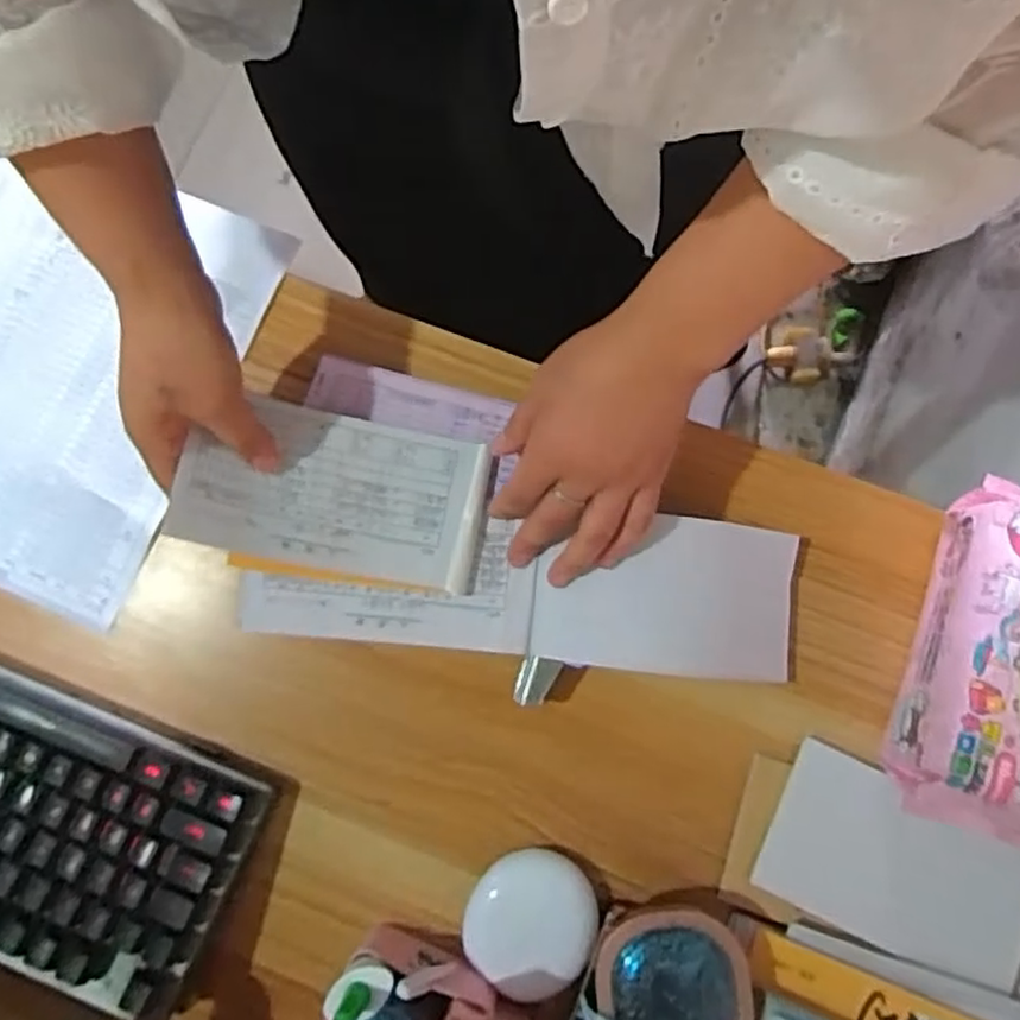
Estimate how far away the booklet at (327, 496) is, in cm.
46.5
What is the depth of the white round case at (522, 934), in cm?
45.8
